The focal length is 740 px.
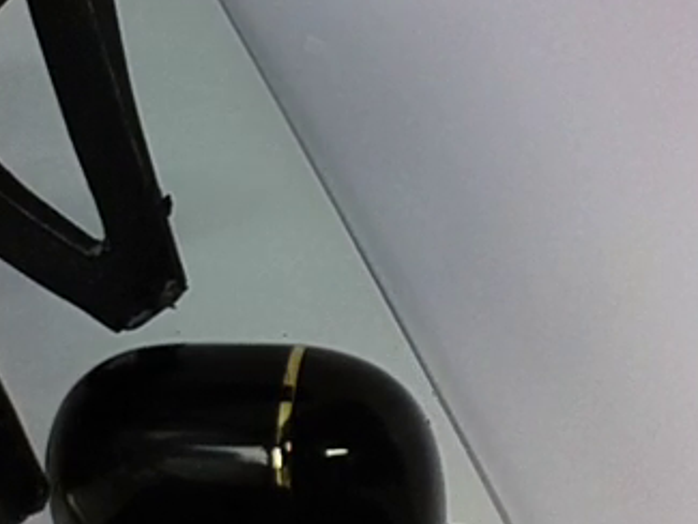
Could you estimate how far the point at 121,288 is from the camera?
0.376 ft

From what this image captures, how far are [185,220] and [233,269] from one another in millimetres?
50

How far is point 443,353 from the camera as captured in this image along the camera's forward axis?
2.067 feet

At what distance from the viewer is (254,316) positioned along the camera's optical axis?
52.6 centimetres

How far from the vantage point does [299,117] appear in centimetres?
68.3

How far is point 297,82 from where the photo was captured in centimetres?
67.5

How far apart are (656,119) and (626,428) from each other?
0.231 m

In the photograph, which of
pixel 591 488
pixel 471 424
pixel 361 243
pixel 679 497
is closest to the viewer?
pixel 679 497

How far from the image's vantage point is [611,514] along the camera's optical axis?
552mm

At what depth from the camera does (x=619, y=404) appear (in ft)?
1.750

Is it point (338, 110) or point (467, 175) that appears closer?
point (467, 175)

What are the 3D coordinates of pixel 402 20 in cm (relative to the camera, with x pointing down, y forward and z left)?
(-19.9, 59.1, -4.7)

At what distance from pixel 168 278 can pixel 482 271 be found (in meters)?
0.496

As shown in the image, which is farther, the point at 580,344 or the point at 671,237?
the point at 580,344

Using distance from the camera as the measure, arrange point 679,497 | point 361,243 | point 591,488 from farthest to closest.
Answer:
point 361,243, point 591,488, point 679,497

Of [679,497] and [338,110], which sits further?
[338,110]

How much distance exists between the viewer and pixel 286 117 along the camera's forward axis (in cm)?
69.2

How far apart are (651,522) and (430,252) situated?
28.9cm

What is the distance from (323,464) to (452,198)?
541mm

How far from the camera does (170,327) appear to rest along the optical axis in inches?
18.59

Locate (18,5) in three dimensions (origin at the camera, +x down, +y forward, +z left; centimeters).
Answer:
(-20.3, 52.0, 26.1)

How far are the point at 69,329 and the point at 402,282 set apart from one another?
308 millimetres

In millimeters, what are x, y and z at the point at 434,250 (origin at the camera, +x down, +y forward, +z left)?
(-10, 618, -72)
